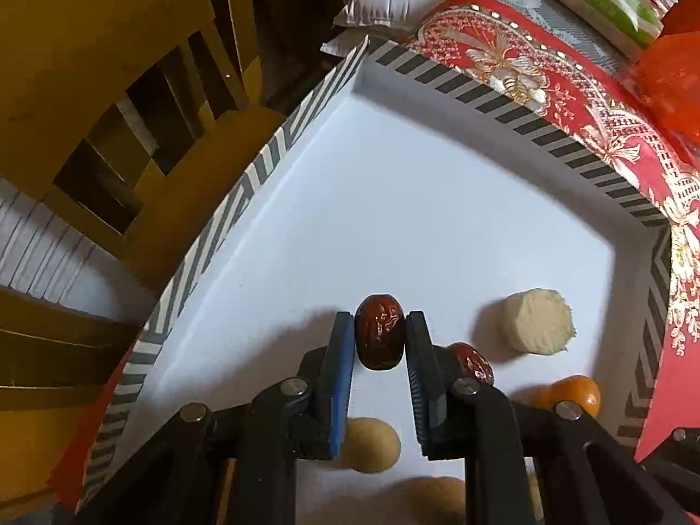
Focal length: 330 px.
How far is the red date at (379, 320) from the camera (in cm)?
12.4
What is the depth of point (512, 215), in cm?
17.6
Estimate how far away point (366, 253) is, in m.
0.16
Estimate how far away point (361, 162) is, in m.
0.17
